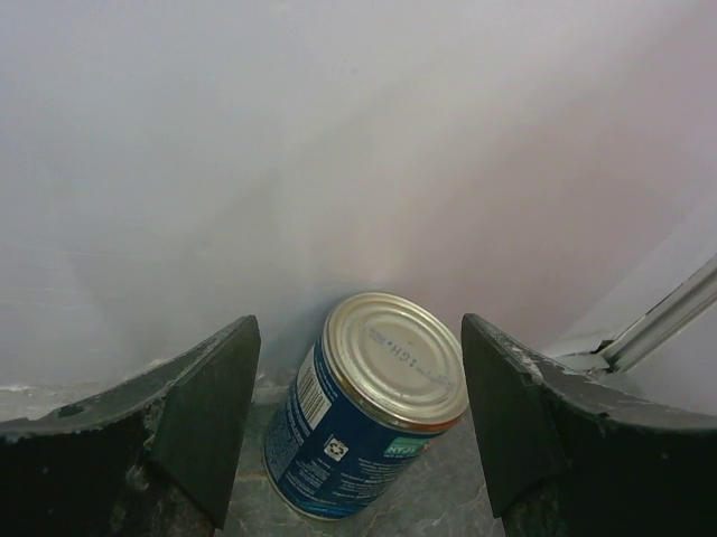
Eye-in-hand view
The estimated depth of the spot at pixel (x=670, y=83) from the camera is 22.4 cm.
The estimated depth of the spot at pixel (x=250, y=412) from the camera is 28.4 cm.
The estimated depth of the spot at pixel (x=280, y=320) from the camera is 24.5 cm.
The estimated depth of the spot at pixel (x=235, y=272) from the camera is 20.7 cm.
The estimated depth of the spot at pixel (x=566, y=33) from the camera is 17.7 cm.
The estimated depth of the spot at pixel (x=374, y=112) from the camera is 17.4 cm.
